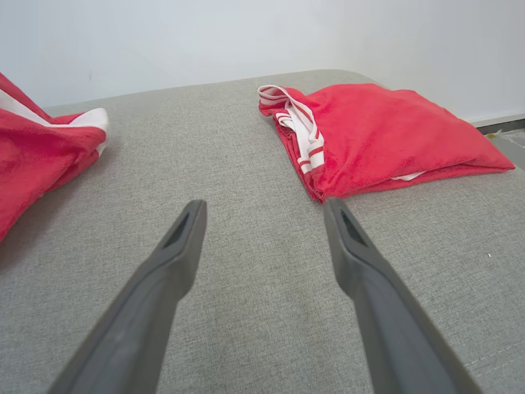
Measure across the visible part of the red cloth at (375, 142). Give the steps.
True size ≈ 19.8 cm
Edge pixels: (283, 144), (487, 140)
Apparent size = √((487 − 283)² + (144 − 140)²) = 204 px
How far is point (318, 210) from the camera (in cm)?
23.1
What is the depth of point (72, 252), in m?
0.204
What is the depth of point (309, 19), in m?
0.602
